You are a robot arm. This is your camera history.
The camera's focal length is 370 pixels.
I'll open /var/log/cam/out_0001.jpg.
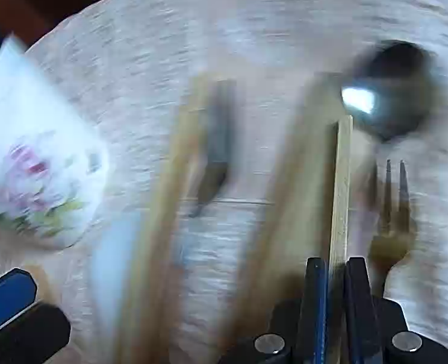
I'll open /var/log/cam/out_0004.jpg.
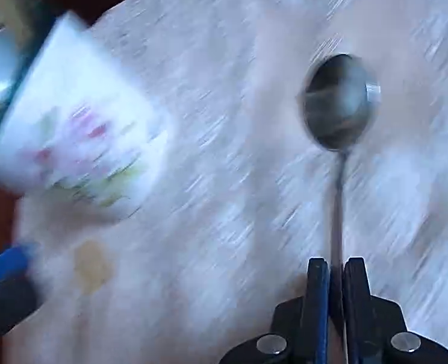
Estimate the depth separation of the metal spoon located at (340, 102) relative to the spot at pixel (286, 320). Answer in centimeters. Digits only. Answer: 5.7
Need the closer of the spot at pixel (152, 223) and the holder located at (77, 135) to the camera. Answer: holder located at (77, 135)
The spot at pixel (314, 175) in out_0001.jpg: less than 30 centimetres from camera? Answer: Yes.
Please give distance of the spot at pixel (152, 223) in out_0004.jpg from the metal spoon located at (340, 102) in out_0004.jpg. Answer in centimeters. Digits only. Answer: 14.8
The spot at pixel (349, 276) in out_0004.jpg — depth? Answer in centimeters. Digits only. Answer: 10.5
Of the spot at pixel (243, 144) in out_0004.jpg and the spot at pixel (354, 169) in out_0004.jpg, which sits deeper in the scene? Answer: spot at pixel (243, 144) in out_0004.jpg
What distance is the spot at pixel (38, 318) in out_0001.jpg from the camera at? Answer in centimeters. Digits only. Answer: 13.1
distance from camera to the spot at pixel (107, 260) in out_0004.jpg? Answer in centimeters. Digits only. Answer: 27.3
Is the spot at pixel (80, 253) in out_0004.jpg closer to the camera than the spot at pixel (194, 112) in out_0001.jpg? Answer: No.
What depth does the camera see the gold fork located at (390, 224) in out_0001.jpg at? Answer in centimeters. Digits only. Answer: 12.4
